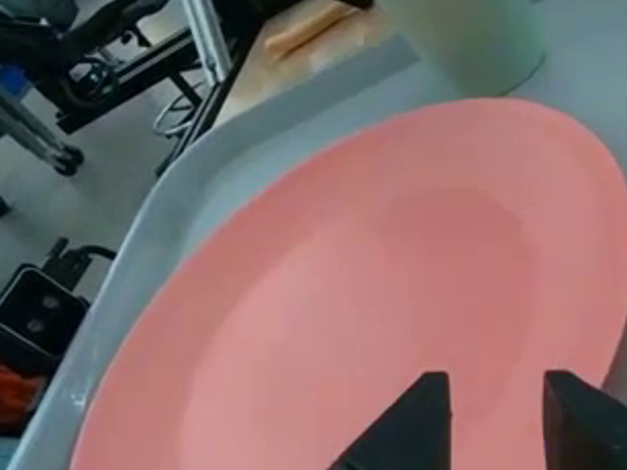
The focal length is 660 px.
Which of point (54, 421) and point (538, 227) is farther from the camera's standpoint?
point (54, 421)

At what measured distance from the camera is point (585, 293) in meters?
0.194

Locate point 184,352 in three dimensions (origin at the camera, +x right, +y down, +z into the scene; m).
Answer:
(-0.058, 0.055, 0.323)

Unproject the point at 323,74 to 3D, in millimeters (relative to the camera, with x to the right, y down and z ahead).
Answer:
(9, -102, 438)

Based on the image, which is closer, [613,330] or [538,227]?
[613,330]

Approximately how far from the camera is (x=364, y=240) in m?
0.307

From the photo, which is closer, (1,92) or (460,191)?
(460,191)

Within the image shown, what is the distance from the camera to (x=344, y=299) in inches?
11.29

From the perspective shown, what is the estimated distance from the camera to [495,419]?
0.191 m

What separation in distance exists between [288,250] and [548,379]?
0.805ft

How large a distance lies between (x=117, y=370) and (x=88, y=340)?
0.049 meters

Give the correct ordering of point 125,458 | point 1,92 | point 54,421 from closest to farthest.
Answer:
point 125,458 → point 54,421 → point 1,92

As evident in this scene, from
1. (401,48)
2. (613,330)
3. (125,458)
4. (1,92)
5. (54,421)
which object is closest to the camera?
(613,330)

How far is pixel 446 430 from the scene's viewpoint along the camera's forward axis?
0.274ft

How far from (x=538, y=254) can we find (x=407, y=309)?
0.056 metres

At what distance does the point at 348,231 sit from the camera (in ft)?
1.046

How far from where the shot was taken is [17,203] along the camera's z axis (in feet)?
12.528

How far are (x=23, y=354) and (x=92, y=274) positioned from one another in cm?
7.4

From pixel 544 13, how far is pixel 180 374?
27.6cm

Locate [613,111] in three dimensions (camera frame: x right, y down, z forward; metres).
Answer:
(0.130, -0.055, 0.273)

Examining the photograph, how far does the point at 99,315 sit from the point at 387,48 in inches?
9.01

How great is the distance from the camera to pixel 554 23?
35.5 cm

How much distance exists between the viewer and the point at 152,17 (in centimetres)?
269.6
